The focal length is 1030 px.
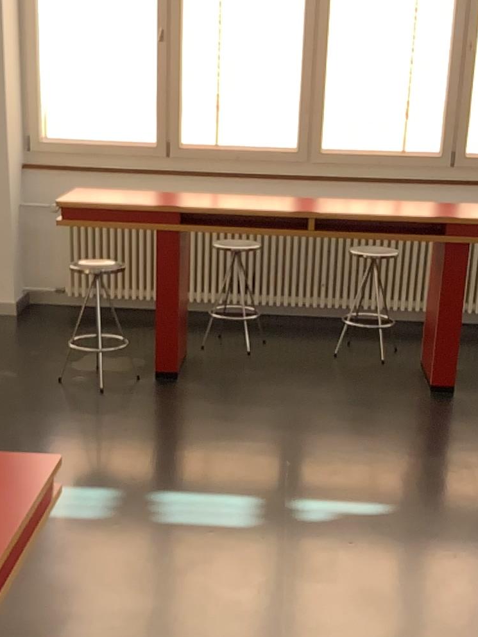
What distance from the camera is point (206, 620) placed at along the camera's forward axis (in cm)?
299

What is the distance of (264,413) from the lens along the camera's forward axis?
478 cm

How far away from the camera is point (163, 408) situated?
482cm

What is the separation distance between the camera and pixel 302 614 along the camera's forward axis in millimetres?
3038

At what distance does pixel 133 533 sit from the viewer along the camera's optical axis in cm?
352

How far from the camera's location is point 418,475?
4.09 m

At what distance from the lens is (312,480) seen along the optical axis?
403 cm

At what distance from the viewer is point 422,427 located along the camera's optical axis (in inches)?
182

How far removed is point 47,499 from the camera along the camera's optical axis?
2.84 meters

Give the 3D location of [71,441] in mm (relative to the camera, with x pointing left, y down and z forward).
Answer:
(714, 529, 4375)
